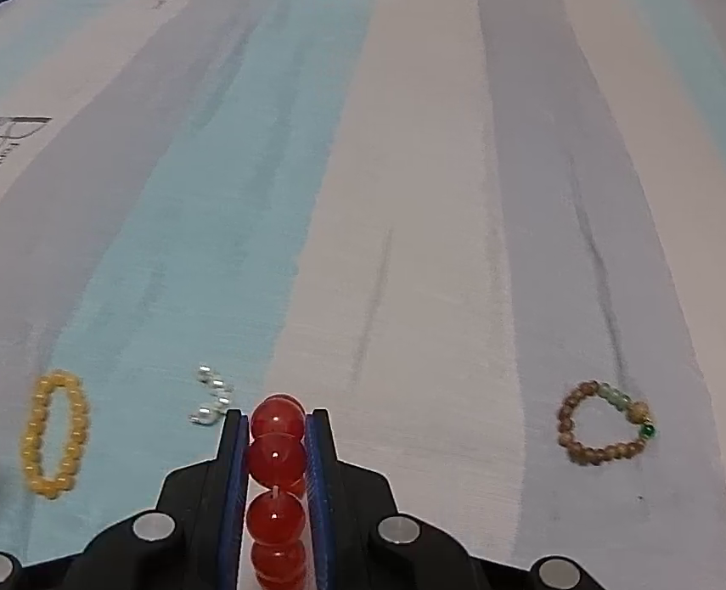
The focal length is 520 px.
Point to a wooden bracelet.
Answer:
(604, 426)

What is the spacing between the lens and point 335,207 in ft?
1.263

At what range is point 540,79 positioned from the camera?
53.0cm

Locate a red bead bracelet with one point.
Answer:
(278,452)

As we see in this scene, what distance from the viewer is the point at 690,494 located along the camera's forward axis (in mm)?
247

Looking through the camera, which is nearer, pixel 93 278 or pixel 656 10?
pixel 93 278

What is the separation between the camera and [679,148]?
466 millimetres

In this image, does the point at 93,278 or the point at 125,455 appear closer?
the point at 125,455

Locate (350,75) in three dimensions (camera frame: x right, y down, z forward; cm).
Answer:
(-0.8, -23.0, 51.5)

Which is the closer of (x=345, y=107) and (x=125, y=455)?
(x=125, y=455)

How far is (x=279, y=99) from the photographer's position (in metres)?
0.485

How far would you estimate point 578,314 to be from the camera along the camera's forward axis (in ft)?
1.073

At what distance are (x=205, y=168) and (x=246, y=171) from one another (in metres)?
0.037

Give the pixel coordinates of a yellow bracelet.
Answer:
(56, 447)

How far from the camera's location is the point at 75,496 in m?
0.237

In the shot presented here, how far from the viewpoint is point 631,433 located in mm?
271

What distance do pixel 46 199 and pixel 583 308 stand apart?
43.6cm

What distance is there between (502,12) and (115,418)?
677 mm

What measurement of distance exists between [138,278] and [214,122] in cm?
19.6

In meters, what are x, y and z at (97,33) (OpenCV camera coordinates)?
(-0.377, -0.392, 0.628)
